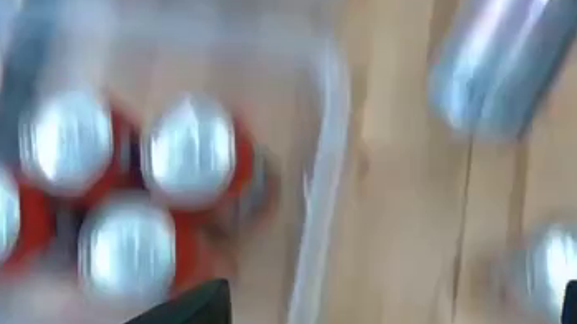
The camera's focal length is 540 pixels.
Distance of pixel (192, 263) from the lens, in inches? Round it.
Roughly 12 in from the viewpoint.
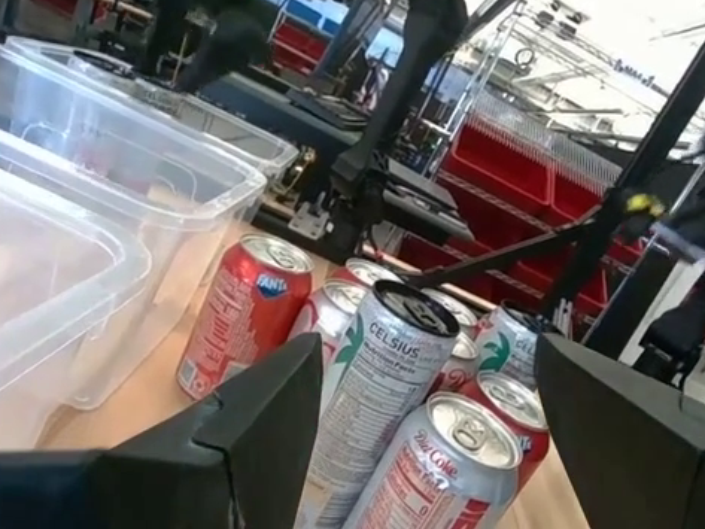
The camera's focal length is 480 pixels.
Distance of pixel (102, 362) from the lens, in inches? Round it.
Roughly 12 in from the viewpoint.
